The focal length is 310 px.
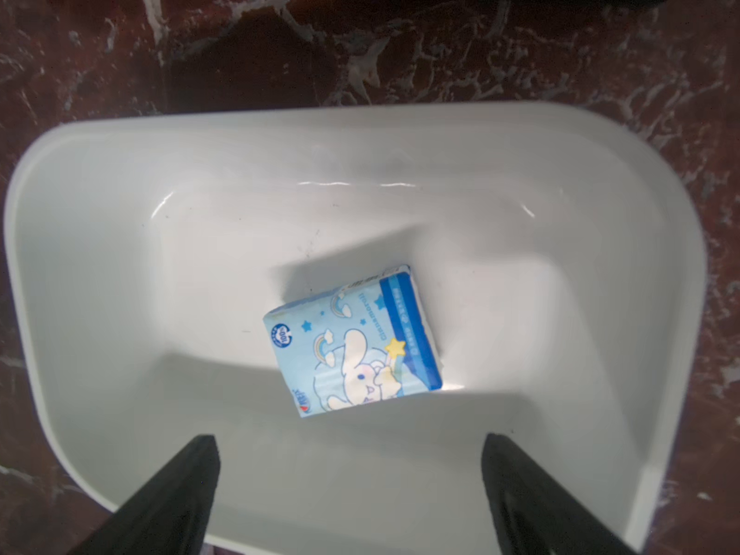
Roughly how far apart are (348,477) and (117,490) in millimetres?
123

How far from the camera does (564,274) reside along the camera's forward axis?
0.15m

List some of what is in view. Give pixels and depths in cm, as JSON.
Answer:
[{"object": "box", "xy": [104, 231], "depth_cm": 16.1}, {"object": "blue packet", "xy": [354, 341], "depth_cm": 13.9}]

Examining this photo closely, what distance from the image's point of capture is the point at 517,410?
166 mm

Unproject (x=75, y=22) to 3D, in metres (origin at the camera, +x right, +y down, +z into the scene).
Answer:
(-0.168, -0.135, 0.163)

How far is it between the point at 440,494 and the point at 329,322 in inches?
4.06

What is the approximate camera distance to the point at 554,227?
0.15 meters

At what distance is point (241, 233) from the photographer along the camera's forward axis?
0.17 m

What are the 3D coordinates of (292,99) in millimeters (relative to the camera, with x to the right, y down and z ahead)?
(-40, -84, 155)

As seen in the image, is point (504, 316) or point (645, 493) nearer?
point (645, 493)

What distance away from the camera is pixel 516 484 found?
0.08m

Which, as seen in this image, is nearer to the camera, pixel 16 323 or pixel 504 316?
pixel 504 316

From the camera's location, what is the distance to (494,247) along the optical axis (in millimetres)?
152

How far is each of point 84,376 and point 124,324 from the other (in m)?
0.03

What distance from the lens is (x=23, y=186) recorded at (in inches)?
4.47

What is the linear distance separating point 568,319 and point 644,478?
6.5 cm

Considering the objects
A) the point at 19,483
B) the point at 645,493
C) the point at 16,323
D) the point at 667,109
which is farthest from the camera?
the point at 19,483

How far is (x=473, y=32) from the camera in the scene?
13.9 centimetres
